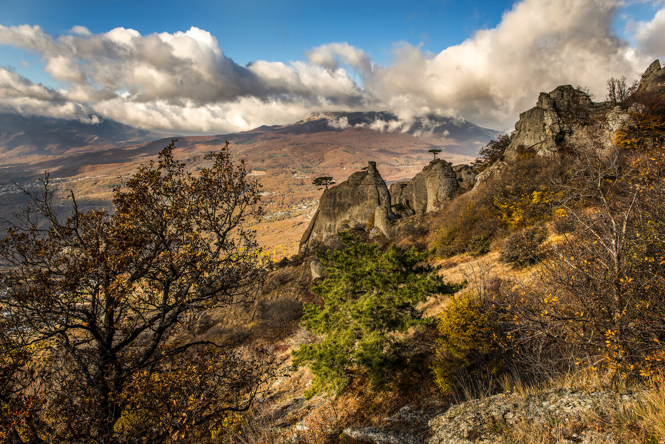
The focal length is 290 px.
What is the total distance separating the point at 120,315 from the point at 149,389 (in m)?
2.11

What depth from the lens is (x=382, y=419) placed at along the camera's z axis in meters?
8.26

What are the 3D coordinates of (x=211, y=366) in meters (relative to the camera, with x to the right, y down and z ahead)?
(-2.92, 3.49, 6.92)

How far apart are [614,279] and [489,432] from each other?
375 centimetres

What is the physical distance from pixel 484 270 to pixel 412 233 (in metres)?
13.8

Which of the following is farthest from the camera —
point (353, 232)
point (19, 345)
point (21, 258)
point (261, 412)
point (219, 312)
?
point (353, 232)

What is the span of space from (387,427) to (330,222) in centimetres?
3562

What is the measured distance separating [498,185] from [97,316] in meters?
25.5

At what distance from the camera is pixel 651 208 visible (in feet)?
22.9

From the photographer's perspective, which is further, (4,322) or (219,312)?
(219,312)

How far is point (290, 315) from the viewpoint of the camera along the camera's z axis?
975 inches

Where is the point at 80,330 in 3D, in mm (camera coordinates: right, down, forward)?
(-8370, 3591, 9523)

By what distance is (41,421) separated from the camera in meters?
5.65

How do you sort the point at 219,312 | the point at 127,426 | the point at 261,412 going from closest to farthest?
the point at 127,426
the point at 261,412
the point at 219,312

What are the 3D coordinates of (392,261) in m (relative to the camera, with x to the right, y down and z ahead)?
(2.03, 1.34, 9.76)

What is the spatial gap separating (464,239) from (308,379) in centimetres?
1589

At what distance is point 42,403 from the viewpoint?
217 inches

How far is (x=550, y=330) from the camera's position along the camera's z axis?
6.46 metres

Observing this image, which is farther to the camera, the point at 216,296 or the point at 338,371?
the point at 338,371

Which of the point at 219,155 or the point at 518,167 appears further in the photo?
the point at 518,167

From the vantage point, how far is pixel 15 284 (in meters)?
5.83

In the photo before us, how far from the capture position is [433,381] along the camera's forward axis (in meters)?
9.29

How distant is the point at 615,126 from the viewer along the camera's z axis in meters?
23.7
